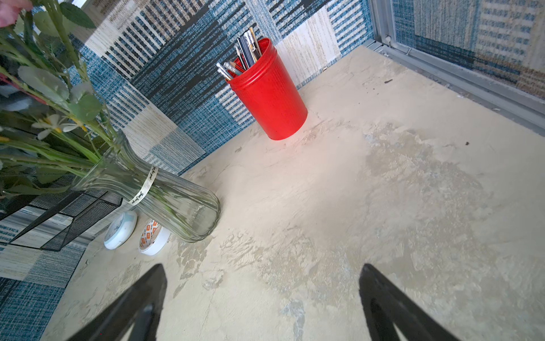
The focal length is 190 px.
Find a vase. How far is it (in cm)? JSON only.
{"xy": [182, 205], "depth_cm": 34.2}
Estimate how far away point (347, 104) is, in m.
0.375
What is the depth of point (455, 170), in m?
0.219
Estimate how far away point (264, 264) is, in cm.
28.6
